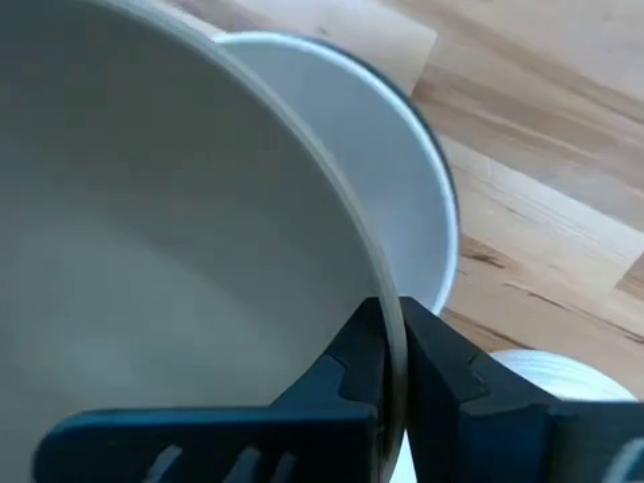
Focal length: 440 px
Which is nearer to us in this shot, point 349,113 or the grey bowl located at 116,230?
the grey bowl located at 116,230
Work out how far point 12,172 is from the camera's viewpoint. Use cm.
around 12.5 centimeters
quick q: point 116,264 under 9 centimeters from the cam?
no
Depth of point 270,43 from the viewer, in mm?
around 212 millimeters
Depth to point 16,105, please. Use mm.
around 116 millimeters
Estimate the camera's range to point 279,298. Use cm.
around 12.1 centimeters
